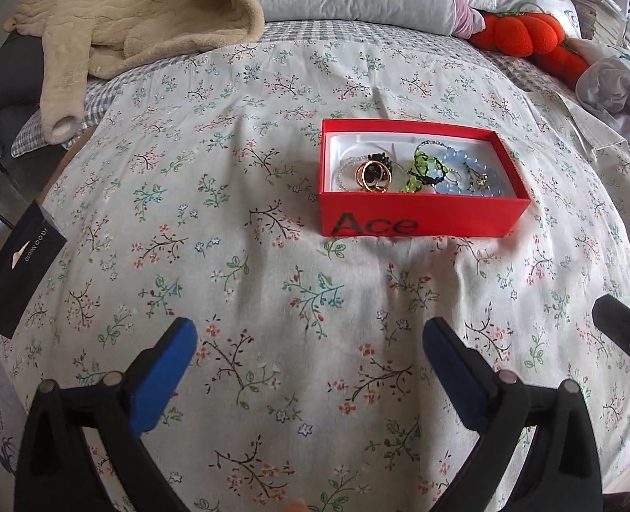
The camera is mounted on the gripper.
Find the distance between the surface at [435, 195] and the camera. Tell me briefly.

Depth: 0.177 m.

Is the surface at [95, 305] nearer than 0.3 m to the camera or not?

yes

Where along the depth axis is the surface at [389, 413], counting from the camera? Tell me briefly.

0.159 m, roughly.

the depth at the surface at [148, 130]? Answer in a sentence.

It's roughly 0.331 m from the lens.

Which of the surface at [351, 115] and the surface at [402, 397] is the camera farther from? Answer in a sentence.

The surface at [351, 115] is farther.

